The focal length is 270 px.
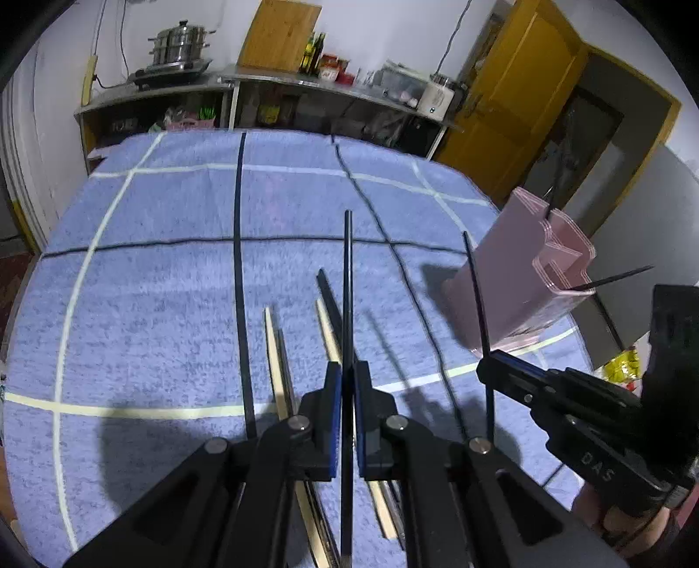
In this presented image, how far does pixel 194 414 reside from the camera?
143 millimetres

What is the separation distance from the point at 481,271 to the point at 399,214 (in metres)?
0.153

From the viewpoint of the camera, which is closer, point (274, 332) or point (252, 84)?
point (274, 332)

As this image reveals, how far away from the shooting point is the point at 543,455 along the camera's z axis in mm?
192

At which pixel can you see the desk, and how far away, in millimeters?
(153, 284), 182 millimeters

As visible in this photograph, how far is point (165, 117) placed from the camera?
73.3cm

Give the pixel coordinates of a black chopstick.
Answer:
(348, 284)

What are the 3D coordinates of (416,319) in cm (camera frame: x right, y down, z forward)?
(6.7, 1.8, 24.6)

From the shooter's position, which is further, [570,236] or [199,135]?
[199,135]

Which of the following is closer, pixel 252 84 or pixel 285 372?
pixel 285 372

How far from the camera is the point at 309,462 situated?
0.067 meters

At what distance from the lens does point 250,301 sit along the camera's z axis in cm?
20.5

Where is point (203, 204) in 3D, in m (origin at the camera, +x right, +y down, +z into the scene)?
(-0.155, -0.105, 0.252)

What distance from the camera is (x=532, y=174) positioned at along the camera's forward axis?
8.629 feet

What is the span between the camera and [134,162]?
264mm

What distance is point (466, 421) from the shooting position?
0.197 m

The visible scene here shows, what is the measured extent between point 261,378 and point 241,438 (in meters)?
0.044

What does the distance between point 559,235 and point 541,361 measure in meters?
0.162

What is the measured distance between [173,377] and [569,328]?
52.7 cm
